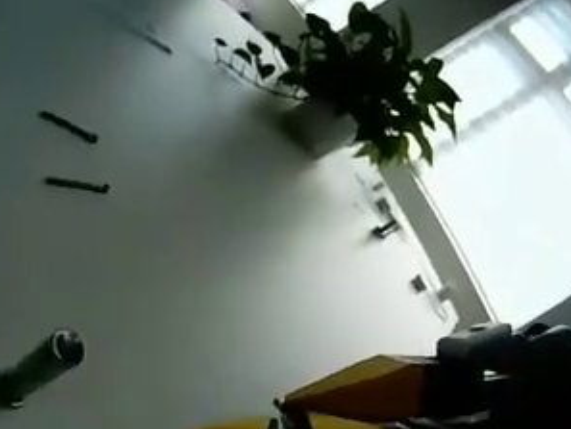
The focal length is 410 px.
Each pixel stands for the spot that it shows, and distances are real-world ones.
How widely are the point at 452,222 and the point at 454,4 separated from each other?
1.571 metres

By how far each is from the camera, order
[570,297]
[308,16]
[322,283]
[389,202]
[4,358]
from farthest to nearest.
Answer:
[570,297] > [389,202] > [308,16] > [322,283] > [4,358]

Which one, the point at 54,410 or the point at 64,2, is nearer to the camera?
the point at 54,410

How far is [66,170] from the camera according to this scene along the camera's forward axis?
0.249 m

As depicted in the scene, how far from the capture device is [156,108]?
0.408 metres

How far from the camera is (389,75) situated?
81.3 centimetres

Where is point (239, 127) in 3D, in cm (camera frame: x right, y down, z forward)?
(-6.8, -12.9, 59.6)

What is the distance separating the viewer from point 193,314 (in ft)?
0.932

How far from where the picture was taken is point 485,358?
0.447ft

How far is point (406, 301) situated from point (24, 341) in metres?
0.894

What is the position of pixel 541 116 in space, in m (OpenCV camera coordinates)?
(1.610, -0.643, 2.166)

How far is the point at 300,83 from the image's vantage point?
2.531 feet

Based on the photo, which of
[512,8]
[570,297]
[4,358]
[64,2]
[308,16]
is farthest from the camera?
[512,8]

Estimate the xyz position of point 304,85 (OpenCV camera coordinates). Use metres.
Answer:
(0.038, -0.253, 0.772)

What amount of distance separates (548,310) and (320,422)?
2432mm

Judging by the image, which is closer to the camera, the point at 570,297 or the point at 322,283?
the point at 322,283

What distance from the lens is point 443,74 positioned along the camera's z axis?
2508mm

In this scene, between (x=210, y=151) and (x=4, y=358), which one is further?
(x=210, y=151)

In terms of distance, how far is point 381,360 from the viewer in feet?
0.427

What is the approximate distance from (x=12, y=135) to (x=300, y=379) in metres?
0.312

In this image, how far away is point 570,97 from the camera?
2.080 metres

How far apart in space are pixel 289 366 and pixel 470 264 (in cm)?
219.7

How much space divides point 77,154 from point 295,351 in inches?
10.26
